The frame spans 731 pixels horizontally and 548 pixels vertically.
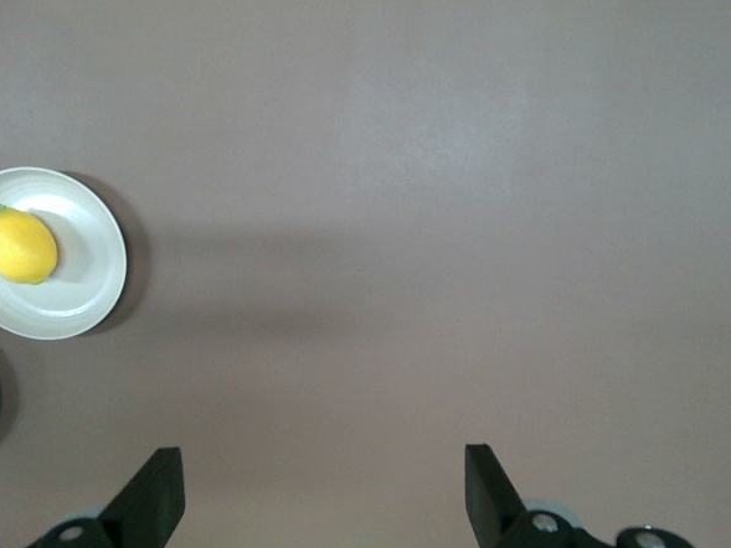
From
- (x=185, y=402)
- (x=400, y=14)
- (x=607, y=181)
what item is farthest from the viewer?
(x=185, y=402)

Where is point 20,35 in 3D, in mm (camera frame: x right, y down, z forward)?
(-372, -258, 508)

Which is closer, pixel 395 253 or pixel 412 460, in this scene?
pixel 395 253

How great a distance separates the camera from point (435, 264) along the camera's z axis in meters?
0.568

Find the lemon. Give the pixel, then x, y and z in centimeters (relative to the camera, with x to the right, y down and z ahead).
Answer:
(19, 246), at (-36.5, -2.9, 49.5)

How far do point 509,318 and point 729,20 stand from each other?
39.2cm

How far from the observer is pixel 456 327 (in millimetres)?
584

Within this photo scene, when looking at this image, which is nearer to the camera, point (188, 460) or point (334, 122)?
point (334, 122)

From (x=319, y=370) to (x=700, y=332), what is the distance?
18.50 inches

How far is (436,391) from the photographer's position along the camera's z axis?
1.968 ft

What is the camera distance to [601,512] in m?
0.640

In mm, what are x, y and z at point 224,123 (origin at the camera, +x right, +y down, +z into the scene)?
(-157, -168, 530)

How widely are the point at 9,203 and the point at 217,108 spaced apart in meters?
0.262

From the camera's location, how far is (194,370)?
0.590 metres

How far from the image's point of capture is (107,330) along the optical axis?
57.8cm

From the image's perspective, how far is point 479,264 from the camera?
1.866 ft

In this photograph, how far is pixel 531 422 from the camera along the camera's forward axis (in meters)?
0.611

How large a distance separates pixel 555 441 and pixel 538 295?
0.198 metres
